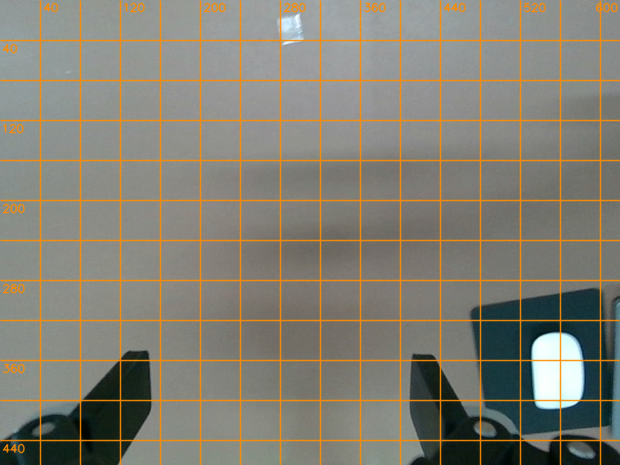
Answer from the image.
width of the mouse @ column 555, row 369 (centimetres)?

In reality, the mouse @ column 555, row 369 is 6.3 centimeters wide.

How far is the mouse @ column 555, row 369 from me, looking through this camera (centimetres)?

Seen from the camera, the mouse @ column 555, row 369 lies at a depth of 56.5 centimeters.

